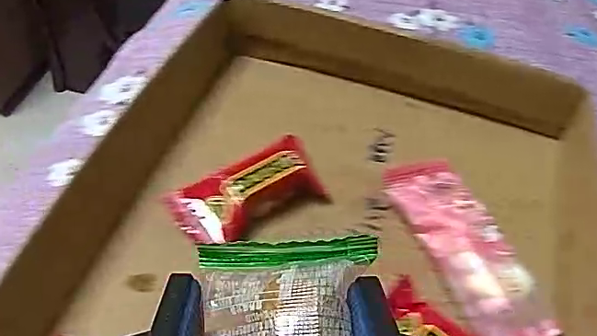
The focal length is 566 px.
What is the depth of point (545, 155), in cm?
27.0
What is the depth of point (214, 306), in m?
0.118
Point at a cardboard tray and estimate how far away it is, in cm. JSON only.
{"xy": [399, 51], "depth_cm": 28.3}
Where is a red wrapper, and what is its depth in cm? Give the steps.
Pixel: (247, 189)
Opposite edges: (182, 229), (310, 165)
Span in pixels = √((310 − 182)² + (229 − 165)²) = 143 px
Actual span ≈ 6.0 cm
Distance = focal length × actual span ÷ span in pixels = 566 × 6.0 ÷ 143 = 23.7 cm
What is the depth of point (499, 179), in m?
0.258
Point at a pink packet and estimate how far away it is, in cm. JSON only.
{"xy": [469, 259], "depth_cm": 20.5}
